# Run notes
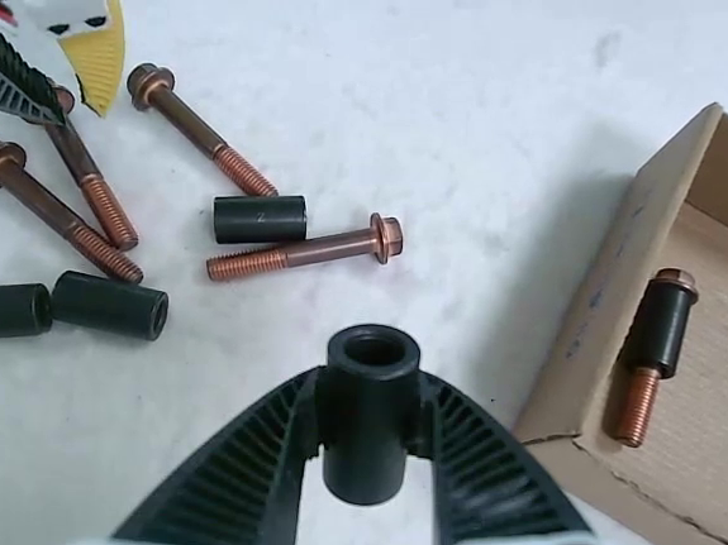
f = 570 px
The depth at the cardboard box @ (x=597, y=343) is 185 millimetres.
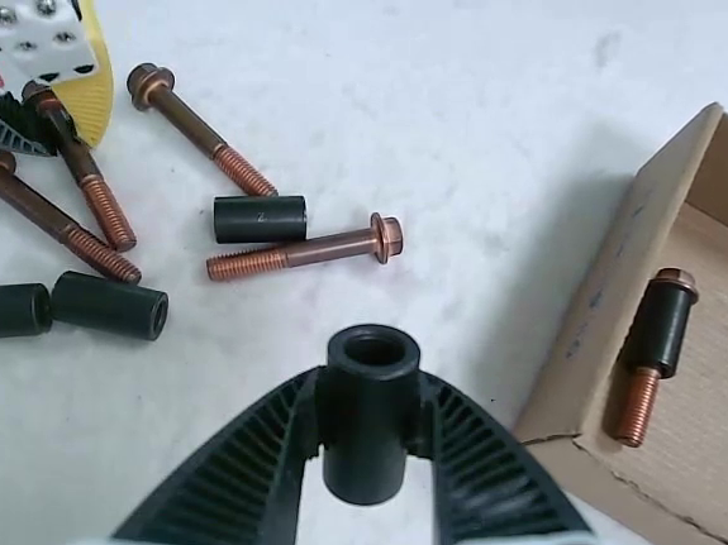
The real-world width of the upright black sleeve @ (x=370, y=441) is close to 22 millimetres.
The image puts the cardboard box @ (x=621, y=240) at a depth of 221 millimetres.
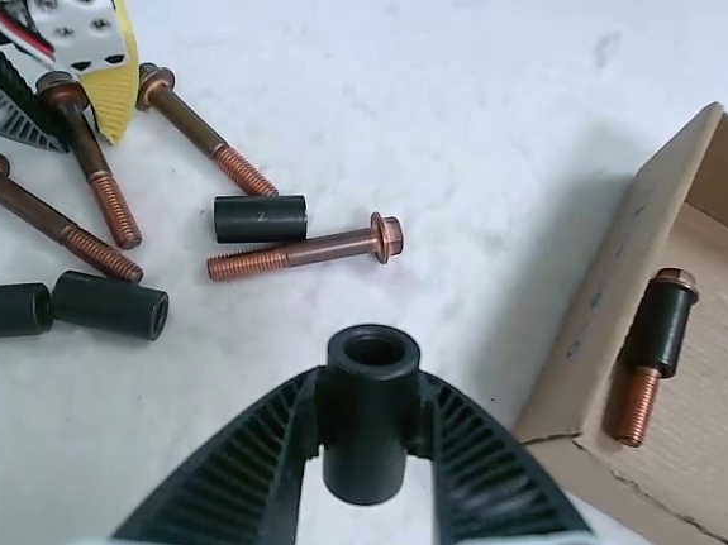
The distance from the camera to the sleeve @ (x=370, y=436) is 121 millimetres.
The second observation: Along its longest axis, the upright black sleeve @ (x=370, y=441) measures 42 millimetres.
